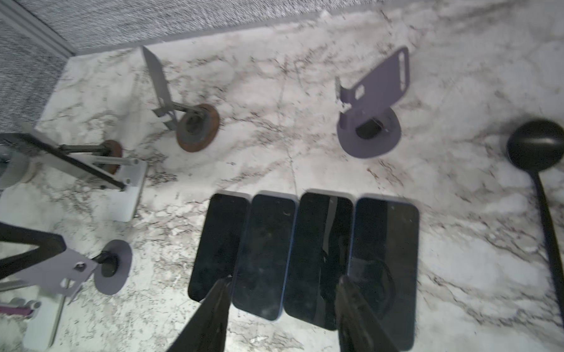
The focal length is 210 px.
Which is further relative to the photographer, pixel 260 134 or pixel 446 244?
pixel 260 134

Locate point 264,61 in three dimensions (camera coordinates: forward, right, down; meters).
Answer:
(0.398, -0.035, -0.206)

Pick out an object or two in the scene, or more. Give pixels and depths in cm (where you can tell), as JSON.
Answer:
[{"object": "black ladle", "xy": [536, 148]}, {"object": "white-based stand", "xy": [121, 193], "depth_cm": 39.2}, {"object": "dark tilted slab", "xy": [59, 161], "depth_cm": 28.4}]

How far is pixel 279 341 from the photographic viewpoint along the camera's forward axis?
26.3 cm

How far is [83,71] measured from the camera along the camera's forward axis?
57.5 cm

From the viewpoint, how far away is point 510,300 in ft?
0.723

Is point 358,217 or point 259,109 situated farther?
point 259,109

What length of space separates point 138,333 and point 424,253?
1.343ft

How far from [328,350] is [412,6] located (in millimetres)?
483

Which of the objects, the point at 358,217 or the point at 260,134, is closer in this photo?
the point at 358,217

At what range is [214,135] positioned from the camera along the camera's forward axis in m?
0.377

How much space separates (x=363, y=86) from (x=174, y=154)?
1.110ft

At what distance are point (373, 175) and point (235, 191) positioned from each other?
20.5 centimetres

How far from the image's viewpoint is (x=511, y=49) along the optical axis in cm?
28.5

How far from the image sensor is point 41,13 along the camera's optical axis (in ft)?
1.817

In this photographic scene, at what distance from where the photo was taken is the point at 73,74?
585mm

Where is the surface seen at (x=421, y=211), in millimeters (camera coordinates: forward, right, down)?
(261, 167, 40)

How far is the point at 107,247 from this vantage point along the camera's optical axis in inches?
14.76
